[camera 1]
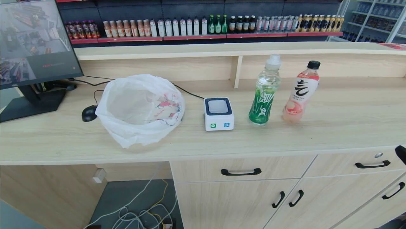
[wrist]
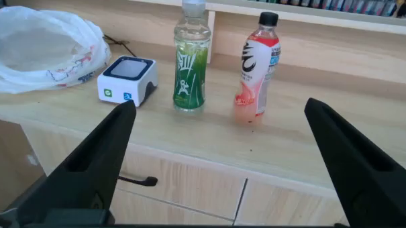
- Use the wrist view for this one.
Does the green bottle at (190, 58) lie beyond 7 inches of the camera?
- yes
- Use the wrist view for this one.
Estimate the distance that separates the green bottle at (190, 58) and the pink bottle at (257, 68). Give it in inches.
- 5 inches
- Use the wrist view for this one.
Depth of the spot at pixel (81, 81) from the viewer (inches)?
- 21 inches
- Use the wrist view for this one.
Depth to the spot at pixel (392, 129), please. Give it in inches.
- 20 inches
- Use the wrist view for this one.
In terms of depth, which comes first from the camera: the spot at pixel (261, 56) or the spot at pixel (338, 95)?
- the spot at pixel (261, 56)
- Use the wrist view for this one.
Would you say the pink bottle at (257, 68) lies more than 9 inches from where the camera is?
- yes
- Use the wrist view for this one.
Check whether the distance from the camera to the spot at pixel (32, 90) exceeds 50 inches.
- no
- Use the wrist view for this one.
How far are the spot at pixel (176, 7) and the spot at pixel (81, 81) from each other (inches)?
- 16 inches
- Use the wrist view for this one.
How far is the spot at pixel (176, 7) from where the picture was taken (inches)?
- 29 inches
